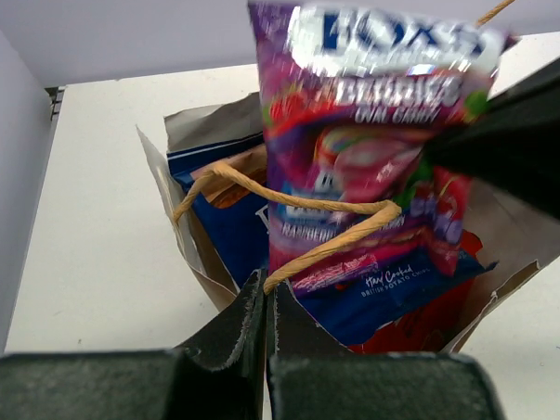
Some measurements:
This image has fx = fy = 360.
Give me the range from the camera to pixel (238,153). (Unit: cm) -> Around 21.8 cm.
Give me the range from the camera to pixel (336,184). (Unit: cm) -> Around 17.0 cm.
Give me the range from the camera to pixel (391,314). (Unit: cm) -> Around 19.3 cm.
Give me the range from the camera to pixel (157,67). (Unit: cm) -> Around 66.2 cm.
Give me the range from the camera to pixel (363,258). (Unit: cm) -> Around 19.5 cm.
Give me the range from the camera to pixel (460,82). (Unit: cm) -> Around 15.4 cm.
